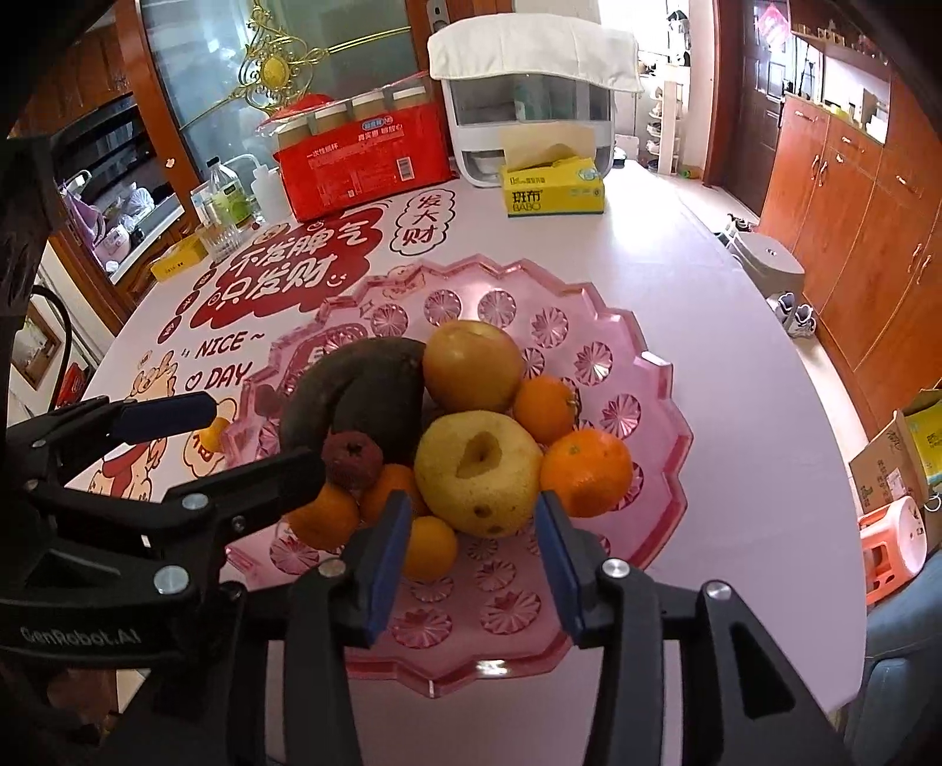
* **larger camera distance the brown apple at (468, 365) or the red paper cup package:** red paper cup package
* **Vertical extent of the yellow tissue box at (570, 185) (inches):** 2.5
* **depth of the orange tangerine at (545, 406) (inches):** 7.9
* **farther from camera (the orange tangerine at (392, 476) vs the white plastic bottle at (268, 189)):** white plastic bottle
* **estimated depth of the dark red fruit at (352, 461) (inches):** 7.0
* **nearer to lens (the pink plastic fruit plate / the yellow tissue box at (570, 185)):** pink plastic fruit plate
